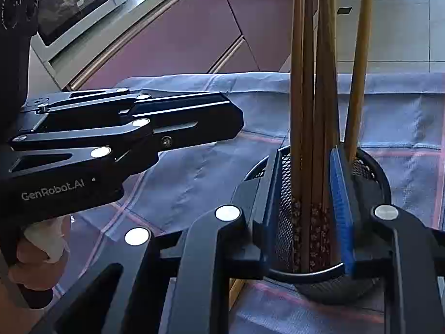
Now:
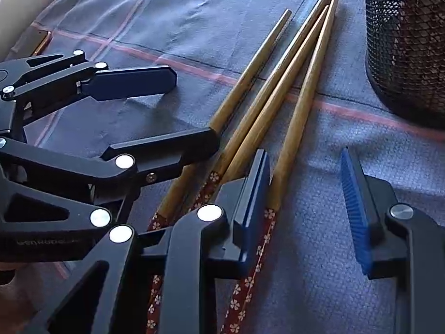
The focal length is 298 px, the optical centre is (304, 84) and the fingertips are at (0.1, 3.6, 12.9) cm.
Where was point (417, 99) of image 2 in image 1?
[313, 288]
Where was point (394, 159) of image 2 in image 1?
[295, 322]
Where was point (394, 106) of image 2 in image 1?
[301, 289]
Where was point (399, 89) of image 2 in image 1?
[300, 282]
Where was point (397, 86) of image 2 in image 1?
[299, 281]
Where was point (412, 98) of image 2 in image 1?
[310, 287]
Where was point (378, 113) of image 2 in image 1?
[291, 293]
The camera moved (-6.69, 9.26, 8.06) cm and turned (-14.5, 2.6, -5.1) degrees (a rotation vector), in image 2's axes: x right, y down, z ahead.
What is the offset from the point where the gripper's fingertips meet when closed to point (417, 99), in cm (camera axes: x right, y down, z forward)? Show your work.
Match in image 1: (313, 288)
Lens distortion: too large to triangulate
Depth ≈ 12.4 cm
Right of the camera ≈ 5.0 cm
Down from the camera ≈ 0.7 cm
From the fingertips = (right, down, depth) - fingertips = (5.0, 0.7, 12.4) - (0.1, 3.6, 12.9) = (4.9, -2.9, -0.5) cm
If I closed now, would that point be between the fingertips? no
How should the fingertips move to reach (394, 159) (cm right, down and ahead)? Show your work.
Match in image 1: (295, 322)
Lens distortion: too large to triangulate
Depth ≈ 12.3 cm
Right of the camera ≈ 3.9 cm
Down from the camera ≈ 3.3 cm
From the fingertips = (right, down, depth) - fingertips = (3.9, 3.3, 12.3) - (0.1, 3.6, 12.9) = (3.8, -0.3, -0.6) cm
If I closed now, would that point be between the fingertips? maybe
